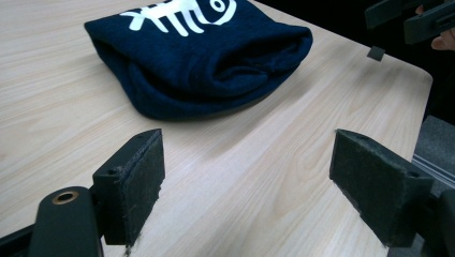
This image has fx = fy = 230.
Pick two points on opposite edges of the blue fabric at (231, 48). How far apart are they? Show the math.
Actual size ≈ 20.8 cm
Opposite edges: (115, 74), (310, 31)
Size in pixels = √((310 − 115)² + (74 − 31)²) = 200 px
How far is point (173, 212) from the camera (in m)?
0.152
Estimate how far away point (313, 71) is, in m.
0.297
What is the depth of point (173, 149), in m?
0.186
